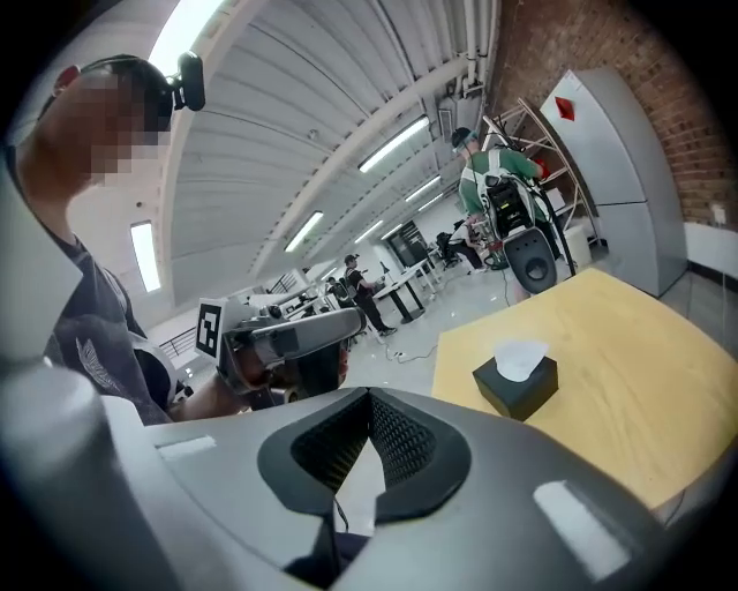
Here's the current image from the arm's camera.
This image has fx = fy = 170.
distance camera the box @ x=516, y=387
That's 21.0 centimetres.
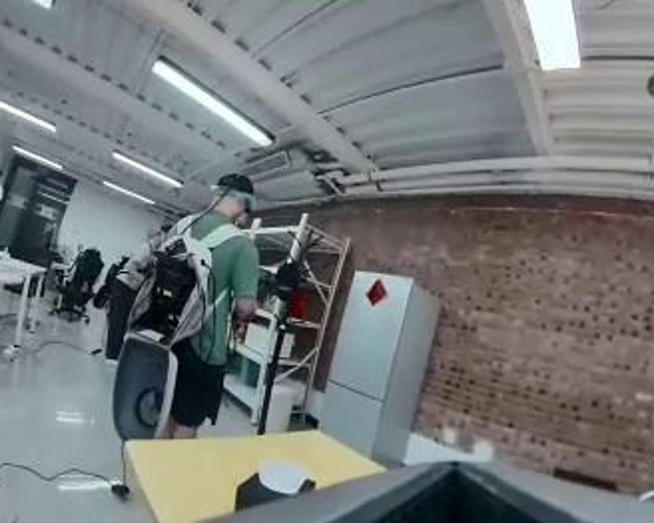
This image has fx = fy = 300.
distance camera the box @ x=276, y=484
That's 48.6 centimetres.
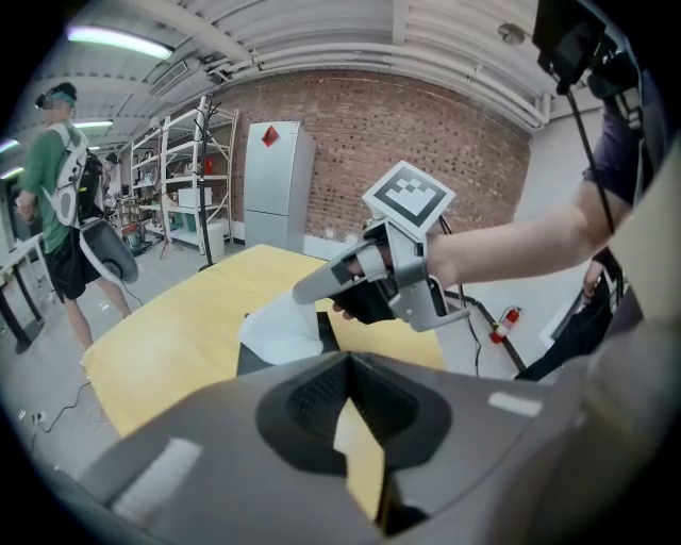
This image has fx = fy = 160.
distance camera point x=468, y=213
That's 155.1 centimetres.
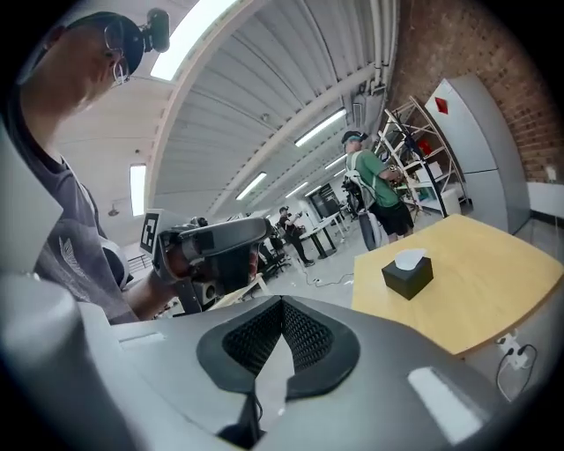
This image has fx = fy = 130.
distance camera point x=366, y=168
That's 101.7 centimetres.
